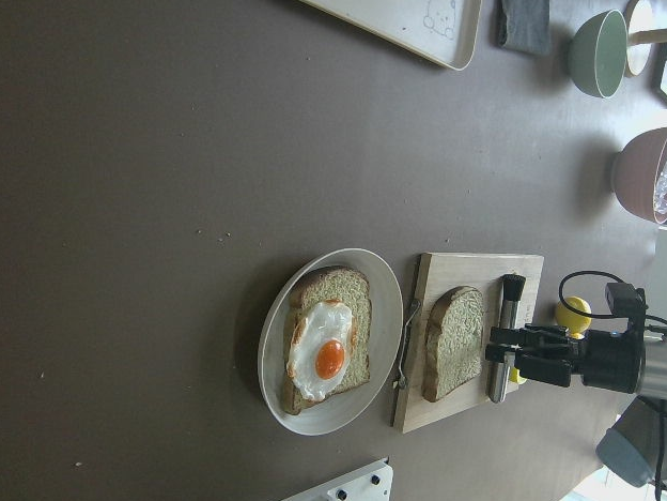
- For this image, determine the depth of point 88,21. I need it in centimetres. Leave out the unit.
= 32.8
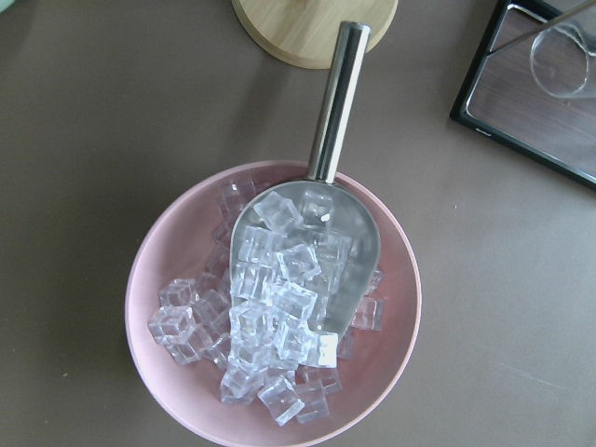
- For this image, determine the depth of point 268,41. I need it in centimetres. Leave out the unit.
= 36.3
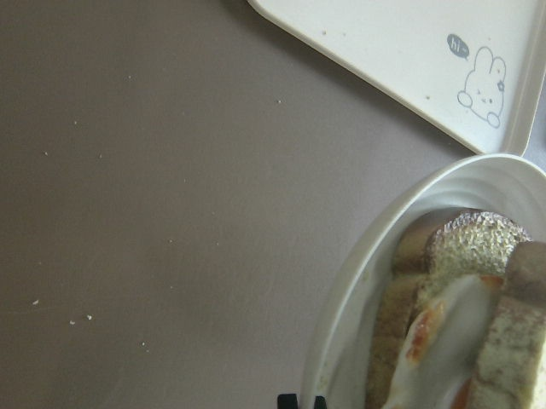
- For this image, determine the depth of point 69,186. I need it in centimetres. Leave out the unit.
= 21.6
